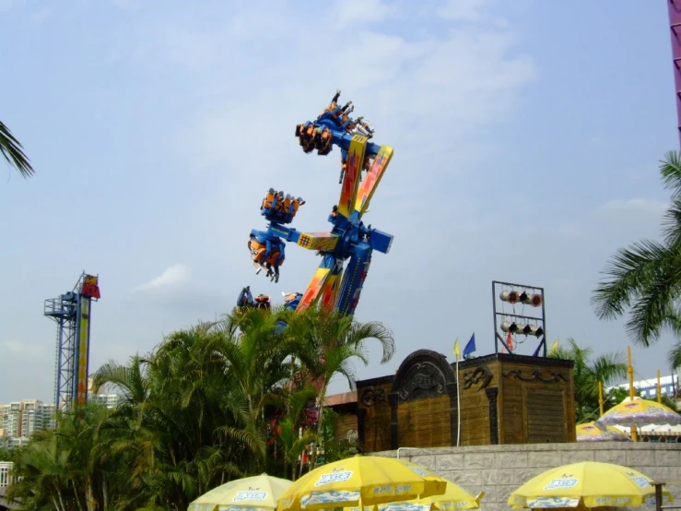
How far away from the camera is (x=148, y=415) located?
17.7 meters

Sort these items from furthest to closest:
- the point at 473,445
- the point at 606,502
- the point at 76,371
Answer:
the point at 76,371 > the point at 473,445 > the point at 606,502

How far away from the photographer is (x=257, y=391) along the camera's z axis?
17.3m

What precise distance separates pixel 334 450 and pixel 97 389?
5.09 m

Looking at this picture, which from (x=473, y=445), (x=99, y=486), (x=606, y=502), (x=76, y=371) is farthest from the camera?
(x=76, y=371)

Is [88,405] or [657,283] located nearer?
[657,283]

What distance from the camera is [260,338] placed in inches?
680

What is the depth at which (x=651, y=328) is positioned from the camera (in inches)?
699

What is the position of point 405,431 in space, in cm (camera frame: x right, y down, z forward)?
(129, 350, 1925)

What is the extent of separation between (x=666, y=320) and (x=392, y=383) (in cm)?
555

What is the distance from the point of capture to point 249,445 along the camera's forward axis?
1697 cm

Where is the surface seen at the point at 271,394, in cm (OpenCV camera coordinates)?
(-124, 248, 1727)

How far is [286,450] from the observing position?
16.5 m

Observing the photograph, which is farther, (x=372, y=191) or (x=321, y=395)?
(x=372, y=191)

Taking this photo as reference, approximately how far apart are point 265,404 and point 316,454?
1298 mm

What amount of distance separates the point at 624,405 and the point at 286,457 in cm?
851

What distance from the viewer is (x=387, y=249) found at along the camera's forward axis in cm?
2361

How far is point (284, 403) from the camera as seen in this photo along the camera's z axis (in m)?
17.4

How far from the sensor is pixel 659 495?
1177 centimetres

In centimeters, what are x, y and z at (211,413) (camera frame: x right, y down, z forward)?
(-234, 287, 1752)

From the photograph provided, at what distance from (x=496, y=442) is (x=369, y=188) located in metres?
8.43

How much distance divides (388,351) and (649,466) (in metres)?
5.23

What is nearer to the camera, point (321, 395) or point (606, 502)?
point (606, 502)
